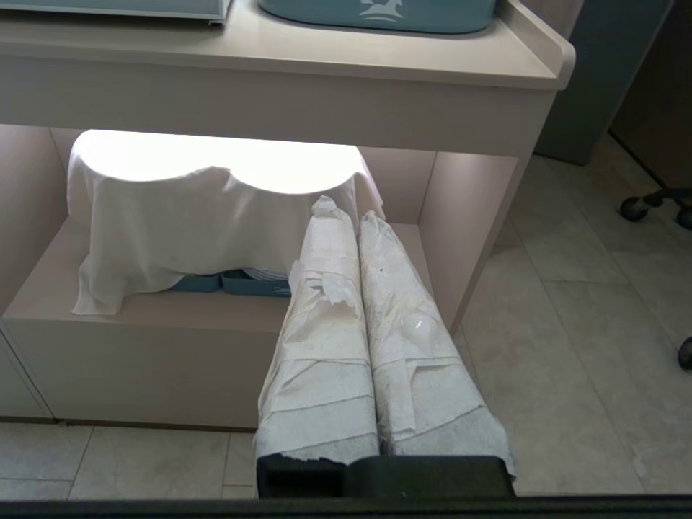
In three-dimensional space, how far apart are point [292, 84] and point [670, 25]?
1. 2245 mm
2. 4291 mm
1
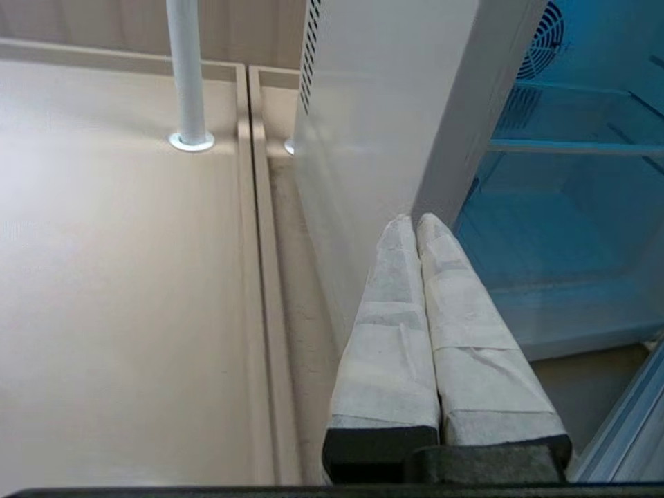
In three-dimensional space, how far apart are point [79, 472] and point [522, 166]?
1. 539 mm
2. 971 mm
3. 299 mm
1
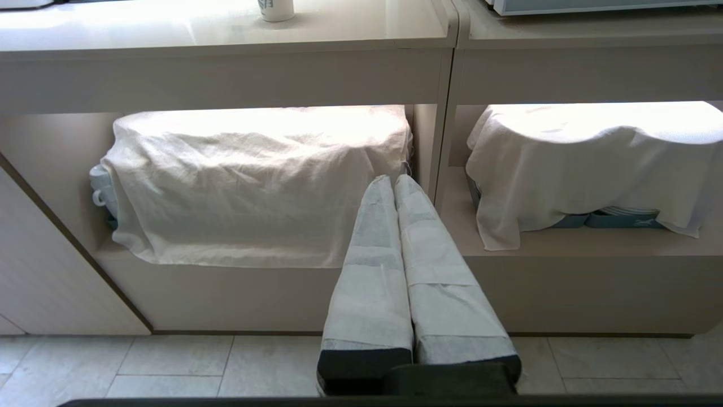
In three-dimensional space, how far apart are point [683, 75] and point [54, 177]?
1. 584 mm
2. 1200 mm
2
